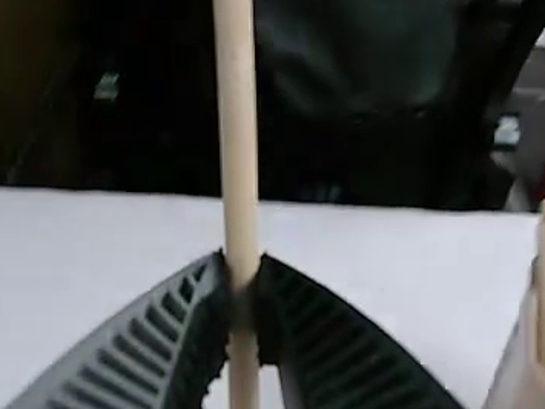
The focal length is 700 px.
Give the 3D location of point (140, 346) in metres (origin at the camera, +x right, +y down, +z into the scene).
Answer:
(-0.019, 0.020, 0.104)

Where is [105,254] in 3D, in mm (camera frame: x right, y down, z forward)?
(-102, 30, 430)

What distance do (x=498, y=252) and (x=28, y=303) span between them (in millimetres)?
289

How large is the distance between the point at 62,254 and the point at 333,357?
351 mm

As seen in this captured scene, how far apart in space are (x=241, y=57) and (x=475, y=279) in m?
0.354

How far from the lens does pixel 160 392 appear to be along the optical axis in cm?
9.8

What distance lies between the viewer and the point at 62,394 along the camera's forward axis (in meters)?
0.095

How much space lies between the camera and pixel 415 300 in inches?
16.86

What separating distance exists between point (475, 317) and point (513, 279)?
0.042m

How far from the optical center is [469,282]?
1.442 feet

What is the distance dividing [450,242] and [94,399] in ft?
1.272

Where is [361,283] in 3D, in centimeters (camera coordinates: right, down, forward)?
(5.4, 4.7, 43.2)

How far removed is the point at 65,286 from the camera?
0.414 m

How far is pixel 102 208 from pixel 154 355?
1.184ft

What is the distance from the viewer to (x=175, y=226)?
44.8 cm

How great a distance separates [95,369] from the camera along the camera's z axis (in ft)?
0.327

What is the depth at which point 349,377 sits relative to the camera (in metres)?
0.101

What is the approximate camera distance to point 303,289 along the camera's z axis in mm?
120
